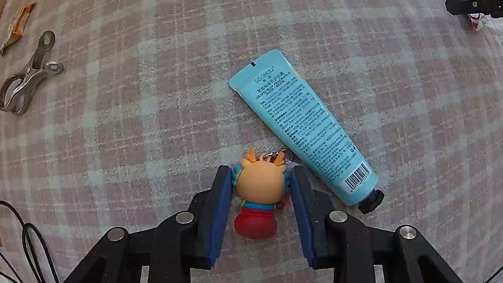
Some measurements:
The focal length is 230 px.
From where the picture was taken, the toy keychain at (260, 195) is about 0.112 meters away.
To fit around the blue tube at (301, 125), the fingers should spread 0.030 meters.
In this image, the depth of the worktop at (189, 13) is roughly 0.140 meters.
